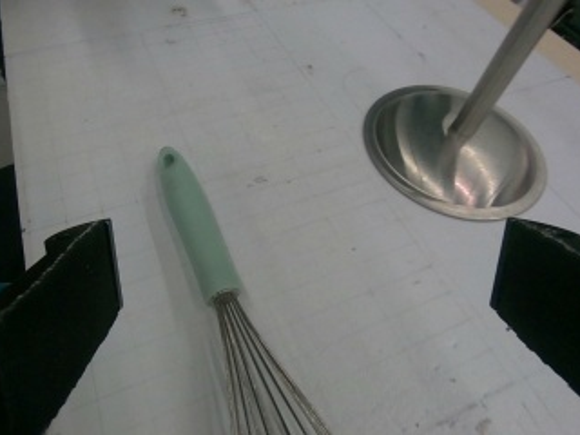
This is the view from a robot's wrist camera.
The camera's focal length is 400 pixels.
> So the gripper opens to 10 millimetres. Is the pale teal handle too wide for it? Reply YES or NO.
YES
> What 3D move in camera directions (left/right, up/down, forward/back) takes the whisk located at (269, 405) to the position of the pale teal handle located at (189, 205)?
49 millimetres left, 107 millimetres up and 40 millimetres forward
